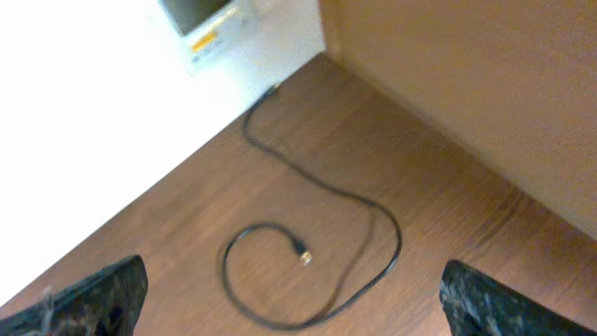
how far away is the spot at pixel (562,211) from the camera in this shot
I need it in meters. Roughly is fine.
0.37 metres
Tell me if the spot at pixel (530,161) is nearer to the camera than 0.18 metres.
no
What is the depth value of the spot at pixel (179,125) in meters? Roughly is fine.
0.48 metres
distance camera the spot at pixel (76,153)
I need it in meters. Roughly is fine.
0.40 metres
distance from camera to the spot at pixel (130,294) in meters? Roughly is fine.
0.09 metres
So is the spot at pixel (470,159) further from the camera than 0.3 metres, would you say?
yes
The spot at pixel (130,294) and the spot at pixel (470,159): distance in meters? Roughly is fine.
0.46 metres
